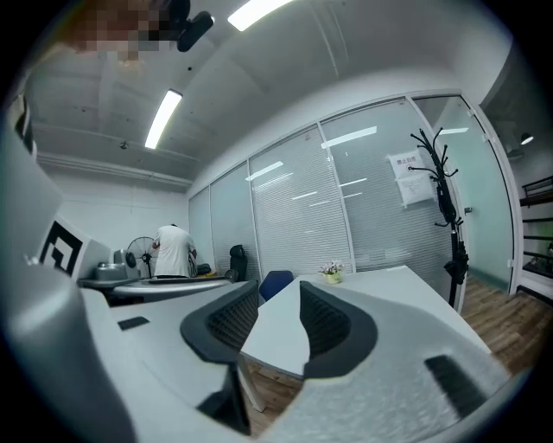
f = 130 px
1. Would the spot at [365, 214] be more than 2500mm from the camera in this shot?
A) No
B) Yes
A) No
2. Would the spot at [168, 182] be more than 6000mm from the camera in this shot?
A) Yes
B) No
B) No
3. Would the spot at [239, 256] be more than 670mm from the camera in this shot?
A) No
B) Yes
B) Yes
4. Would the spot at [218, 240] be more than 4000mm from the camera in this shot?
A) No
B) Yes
A) No
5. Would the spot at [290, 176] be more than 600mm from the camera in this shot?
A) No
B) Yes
B) Yes
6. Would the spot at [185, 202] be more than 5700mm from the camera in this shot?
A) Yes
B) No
B) No
